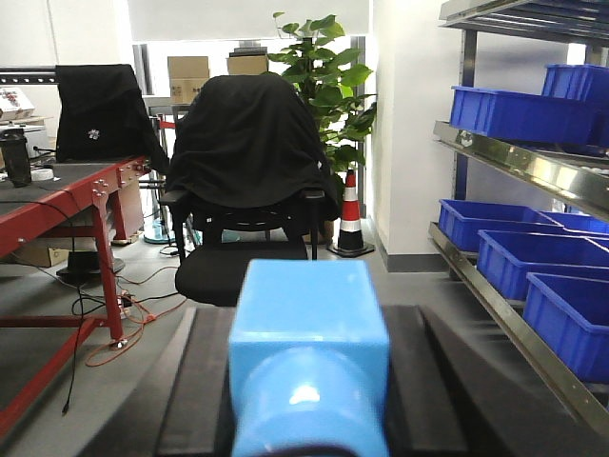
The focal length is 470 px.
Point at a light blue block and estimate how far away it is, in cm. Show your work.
Position in the image: (309, 333)
Opposite edges: (228, 358), (390, 358)
Size in pixels = 390 - 228 = 162 px
Actual size ≈ 2.8 cm
Distance from the camera = focal length · actual size / size in pixels = 470 · 2.8 / 162 = 8.1 cm
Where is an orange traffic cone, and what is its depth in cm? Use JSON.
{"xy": [351, 219], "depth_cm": 280.2}
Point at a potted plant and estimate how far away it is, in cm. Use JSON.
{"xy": [324, 67], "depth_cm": 274.4}
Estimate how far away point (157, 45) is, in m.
3.049
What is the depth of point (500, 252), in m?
1.686
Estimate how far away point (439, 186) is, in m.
2.369
